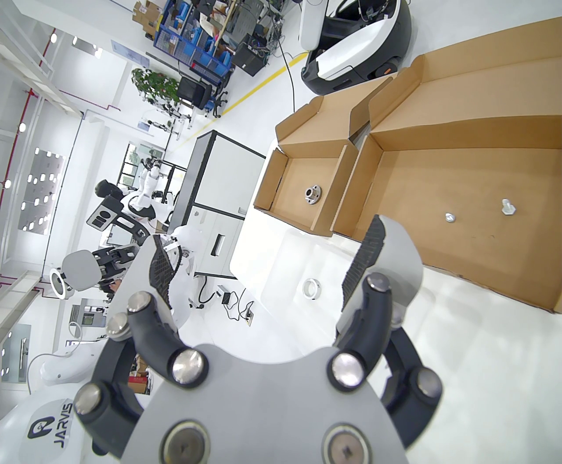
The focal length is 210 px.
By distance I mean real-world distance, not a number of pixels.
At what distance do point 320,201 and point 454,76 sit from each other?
391mm

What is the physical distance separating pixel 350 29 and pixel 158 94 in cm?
479.5

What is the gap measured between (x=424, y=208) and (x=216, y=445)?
429mm

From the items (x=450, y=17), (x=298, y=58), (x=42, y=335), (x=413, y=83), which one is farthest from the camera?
(x=42, y=335)

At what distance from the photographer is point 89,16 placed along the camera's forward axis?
3.168 meters

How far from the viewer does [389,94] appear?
41.7cm

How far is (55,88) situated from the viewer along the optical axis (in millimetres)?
3857

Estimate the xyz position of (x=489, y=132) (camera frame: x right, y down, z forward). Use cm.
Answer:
(31.3, -13.4, 26.9)

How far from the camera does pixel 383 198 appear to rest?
16.68 inches

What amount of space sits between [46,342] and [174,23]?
24.472ft

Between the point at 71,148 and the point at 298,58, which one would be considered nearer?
the point at 298,58

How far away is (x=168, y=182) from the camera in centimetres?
286.7

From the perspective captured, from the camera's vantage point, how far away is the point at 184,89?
134.51 inches

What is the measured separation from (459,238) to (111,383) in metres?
0.419

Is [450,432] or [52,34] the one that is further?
[52,34]

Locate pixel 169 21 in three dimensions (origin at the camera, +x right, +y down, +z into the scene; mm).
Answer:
(-1942, -3988, 3819)

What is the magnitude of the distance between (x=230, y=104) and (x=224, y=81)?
2.963 feet

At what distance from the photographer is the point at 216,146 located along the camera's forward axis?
1002mm

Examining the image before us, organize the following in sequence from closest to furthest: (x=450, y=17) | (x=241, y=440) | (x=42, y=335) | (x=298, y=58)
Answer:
(x=241, y=440)
(x=450, y=17)
(x=298, y=58)
(x=42, y=335)

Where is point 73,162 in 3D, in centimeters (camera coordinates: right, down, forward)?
(-470.1, -153.8, 487.5)

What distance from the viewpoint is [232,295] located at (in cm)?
238.9

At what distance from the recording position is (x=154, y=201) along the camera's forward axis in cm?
207.7

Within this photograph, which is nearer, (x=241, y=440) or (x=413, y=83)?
(x=241, y=440)
